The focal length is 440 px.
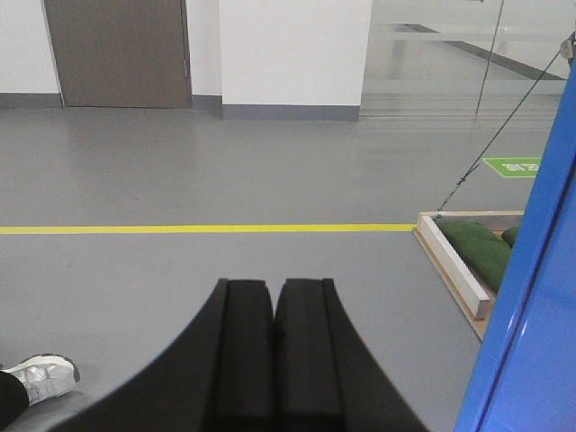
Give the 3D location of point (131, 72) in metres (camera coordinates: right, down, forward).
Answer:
(-1.042, -0.894, 3.209)

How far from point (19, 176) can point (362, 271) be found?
70.30 inches

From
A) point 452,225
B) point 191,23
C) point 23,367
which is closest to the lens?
point 23,367

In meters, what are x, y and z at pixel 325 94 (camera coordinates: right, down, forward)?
(0.330, -0.700, 3.055)

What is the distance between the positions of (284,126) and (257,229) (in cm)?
131.0

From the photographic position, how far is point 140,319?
138.0 centimetres

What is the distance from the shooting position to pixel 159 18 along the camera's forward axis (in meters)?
3.039

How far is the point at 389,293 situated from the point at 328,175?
932 millimetres

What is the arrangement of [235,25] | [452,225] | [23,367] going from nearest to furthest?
[23,367], [452,225], [235,25]

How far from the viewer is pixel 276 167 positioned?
2397 millimetres

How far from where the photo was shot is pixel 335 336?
0.319 feet

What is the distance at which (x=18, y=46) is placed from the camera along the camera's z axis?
10.148ft

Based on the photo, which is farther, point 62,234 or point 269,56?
point 269,56

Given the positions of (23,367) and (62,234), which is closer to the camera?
(23,367)

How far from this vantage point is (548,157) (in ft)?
1.489

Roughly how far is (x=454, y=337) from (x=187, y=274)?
2.903 feet

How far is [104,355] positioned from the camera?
125.2 centimetres

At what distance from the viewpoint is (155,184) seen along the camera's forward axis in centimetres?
220.8

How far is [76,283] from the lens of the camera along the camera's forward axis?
1.533 metres

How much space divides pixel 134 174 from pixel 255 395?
2.357 metres

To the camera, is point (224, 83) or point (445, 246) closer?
point (445, 246)

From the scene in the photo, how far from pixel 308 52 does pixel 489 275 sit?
1.947m

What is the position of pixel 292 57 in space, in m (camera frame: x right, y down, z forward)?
(0.104, -0.922, 2.938)
